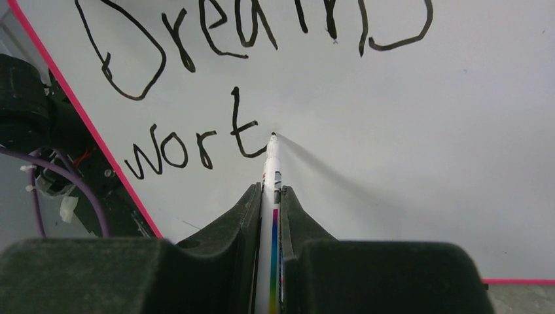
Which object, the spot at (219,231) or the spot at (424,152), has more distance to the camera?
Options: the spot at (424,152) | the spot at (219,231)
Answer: the spot at (424,152)
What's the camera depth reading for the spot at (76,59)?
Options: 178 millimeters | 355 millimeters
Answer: 178 millimeters
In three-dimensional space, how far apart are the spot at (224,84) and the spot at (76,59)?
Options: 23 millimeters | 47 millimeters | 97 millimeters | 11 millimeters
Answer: 97 millimeters
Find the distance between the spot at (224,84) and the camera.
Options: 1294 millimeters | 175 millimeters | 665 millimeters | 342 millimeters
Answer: 175 millimeters
